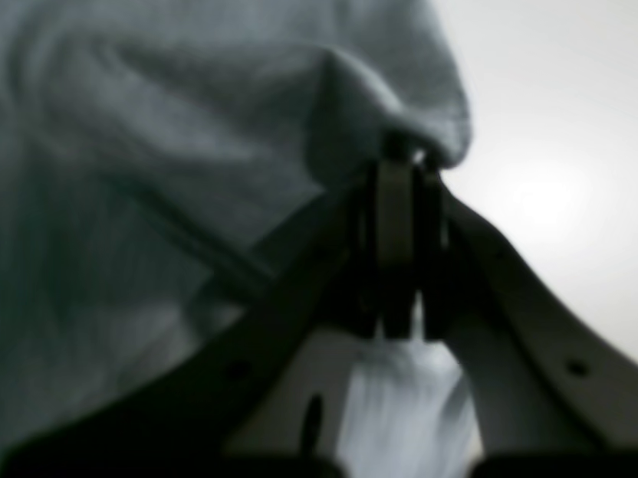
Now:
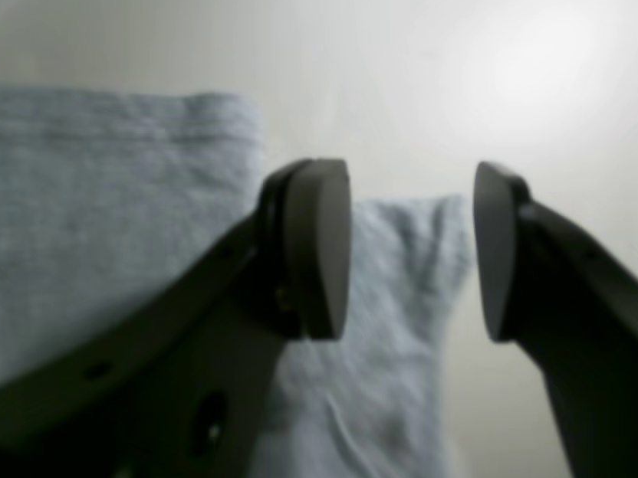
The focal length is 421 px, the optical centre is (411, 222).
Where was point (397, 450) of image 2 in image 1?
out of view
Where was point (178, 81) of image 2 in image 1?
hidden
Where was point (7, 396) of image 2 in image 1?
on the gripper
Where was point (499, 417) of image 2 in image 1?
out of view
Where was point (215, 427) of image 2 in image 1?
on the gripper
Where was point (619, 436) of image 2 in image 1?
on the gripper
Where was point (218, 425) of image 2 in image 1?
on the gripper
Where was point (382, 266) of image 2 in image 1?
out of view
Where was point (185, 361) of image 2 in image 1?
on the gripper
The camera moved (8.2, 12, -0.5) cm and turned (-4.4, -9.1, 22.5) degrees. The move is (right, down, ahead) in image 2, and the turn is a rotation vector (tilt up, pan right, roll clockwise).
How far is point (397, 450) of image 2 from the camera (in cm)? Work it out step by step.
Match in image 1: out of view, so can't triangulate
Estimated depth ≈ 21.0 cm
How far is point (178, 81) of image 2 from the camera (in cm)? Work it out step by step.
Match in image 1: hidden, so can't triangulate
Estimated depth ≈ 18.0 cm
